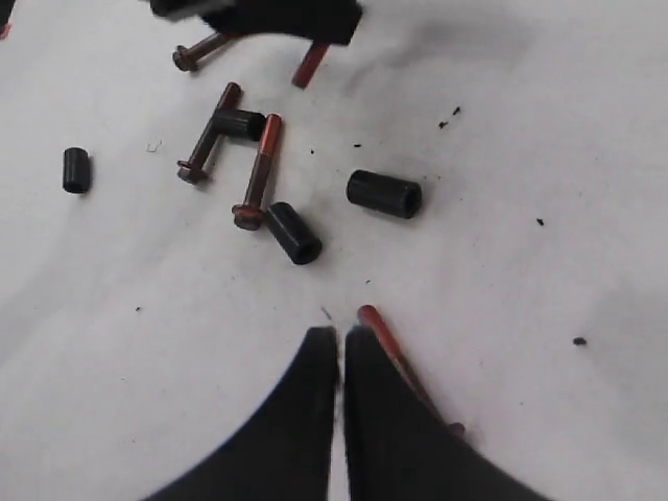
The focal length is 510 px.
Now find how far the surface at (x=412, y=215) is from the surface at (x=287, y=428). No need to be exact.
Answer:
Close to 181 mm.
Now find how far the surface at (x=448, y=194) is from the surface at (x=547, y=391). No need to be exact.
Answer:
Close to 96 mm.
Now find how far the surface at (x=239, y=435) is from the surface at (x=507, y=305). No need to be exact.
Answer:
Close to 164 mm.
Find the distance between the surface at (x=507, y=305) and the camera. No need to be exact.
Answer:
215 mm or so.
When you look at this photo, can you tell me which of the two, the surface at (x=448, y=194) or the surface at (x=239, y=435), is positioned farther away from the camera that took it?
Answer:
The farther one is the surface at (x=448, y=194).
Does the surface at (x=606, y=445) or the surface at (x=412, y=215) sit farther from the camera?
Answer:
I think the surface at (x=412, y=215).
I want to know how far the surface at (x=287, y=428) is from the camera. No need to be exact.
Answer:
It's about 76 mm away.
